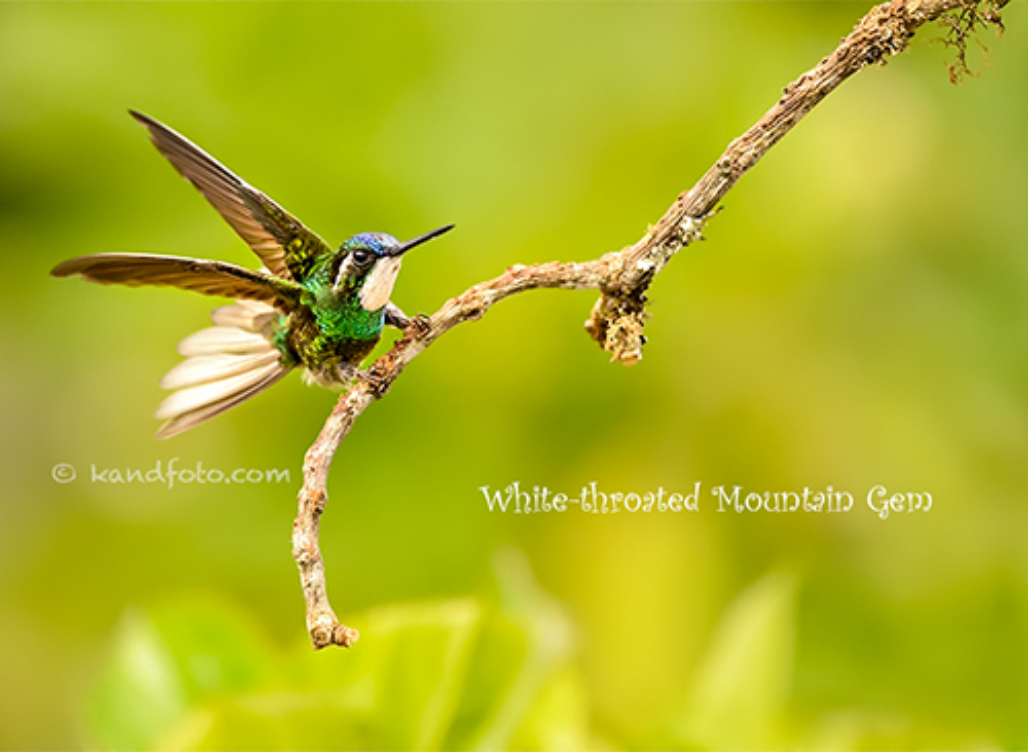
Camera-to-hummingbird range?

approximately 32.9 cm

